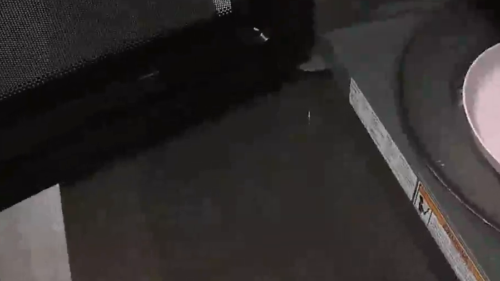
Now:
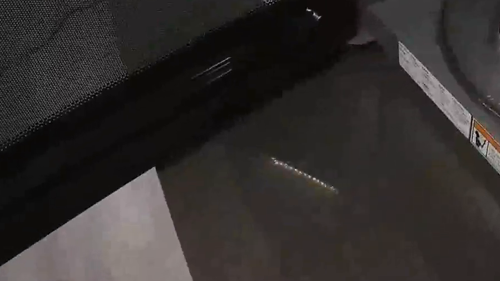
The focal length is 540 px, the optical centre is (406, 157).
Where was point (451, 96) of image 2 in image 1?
[399, 151]
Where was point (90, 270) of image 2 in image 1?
[6, 246]
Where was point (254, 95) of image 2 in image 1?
[182, 115]
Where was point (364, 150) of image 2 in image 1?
[295, 196]
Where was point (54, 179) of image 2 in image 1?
out of view
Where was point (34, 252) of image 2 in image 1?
out of view
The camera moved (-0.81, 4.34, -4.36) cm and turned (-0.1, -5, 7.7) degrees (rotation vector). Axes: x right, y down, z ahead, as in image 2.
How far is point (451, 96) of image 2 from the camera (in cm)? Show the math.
Same point in image 1: (399, 151)
Lens distortion: small
With the camera's turn undone = (399, 151) rotated by (0.1, 5, -7.7) degrees = (445, 148)
Parallax in y = 148 - 96 = 52 px
Pixels from centre = 148 - 157 = -9 px
Depth = (focal length * move down - pixels from centre * move ahead) / parallax = (540 * 4.34 - (-9) * (-4.36)) / 52 = (2343.6 - 39.24) / 52 = 2304.36 / 52 = 44.3 cm
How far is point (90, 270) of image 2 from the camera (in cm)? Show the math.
Same point in image 1: (6, 246)
Lens distortion: too large to triangulate
Estimated depth ≈ 135.8 cm
